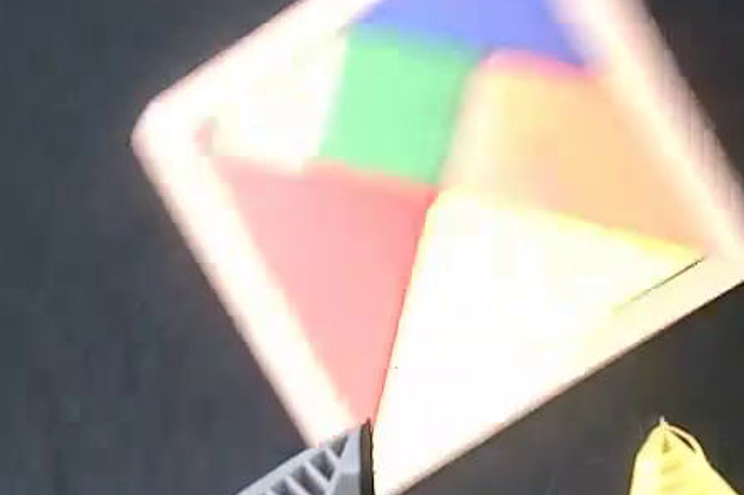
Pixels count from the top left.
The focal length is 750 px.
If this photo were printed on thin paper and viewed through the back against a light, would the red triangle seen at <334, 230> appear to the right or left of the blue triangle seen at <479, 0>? Right
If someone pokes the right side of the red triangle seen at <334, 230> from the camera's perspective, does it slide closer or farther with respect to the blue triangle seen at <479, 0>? Farther
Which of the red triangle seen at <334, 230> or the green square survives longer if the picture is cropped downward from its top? The red triangle
